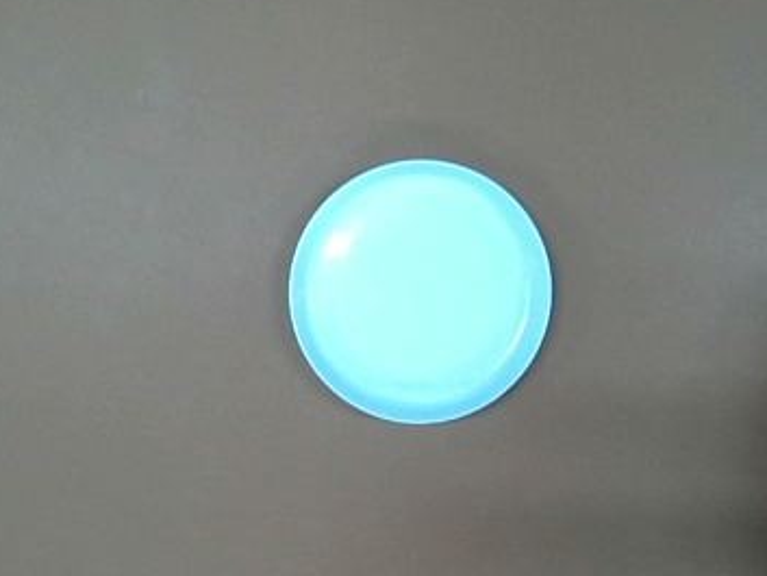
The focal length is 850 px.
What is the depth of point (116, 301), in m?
0.625
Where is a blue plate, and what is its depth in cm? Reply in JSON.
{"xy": [422, 294], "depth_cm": 60.8}
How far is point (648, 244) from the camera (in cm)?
60.6
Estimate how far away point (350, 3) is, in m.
0.593
